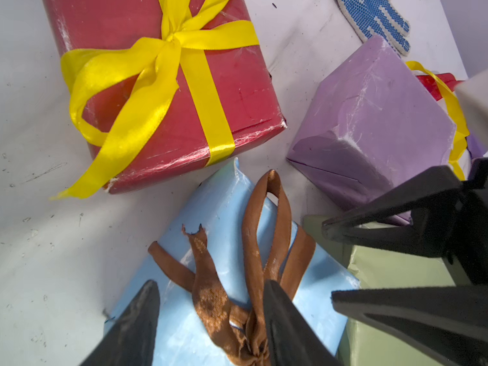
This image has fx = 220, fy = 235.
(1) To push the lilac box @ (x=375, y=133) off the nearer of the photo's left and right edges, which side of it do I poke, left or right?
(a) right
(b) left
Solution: (b) left
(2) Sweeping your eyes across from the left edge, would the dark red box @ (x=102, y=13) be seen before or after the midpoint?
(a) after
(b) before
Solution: (b) before
